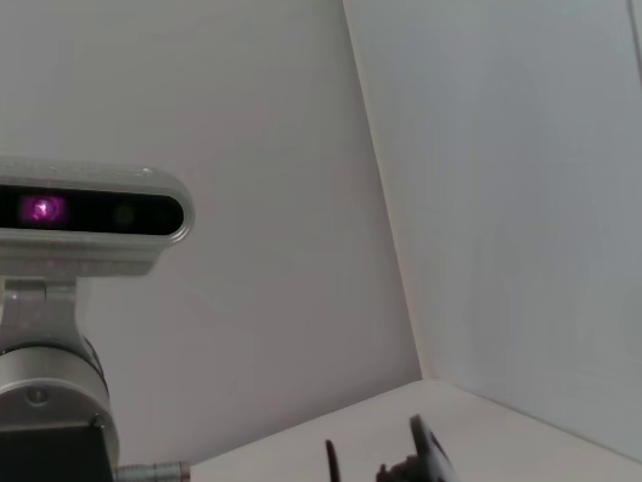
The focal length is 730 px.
pixel [206, 431] z distance from camera = 75.4 centimetres
pixel [597, 384] ↔ pixel [438, 156] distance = 24.3 centimetres
pixel [330, 476] depth value = 64.2 centimetres
pixel [568, 192] depth (from camera) = 53.2 centimetres
pixel [438, 156] compared to pixel [597, 384], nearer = pixel [597, 384]
distance camera to pixel [382, 457] = 65.7 centimetres
pixel [286, 189] camera distance = 75.6 centimetres
